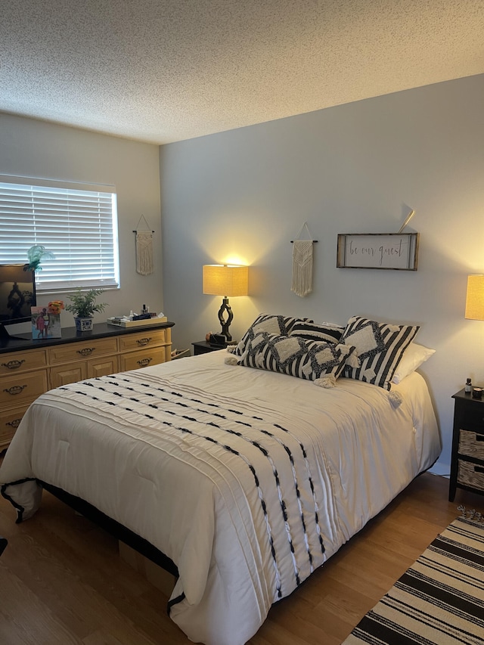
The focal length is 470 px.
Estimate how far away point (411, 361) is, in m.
3.073
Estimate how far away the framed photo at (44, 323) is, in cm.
367.8
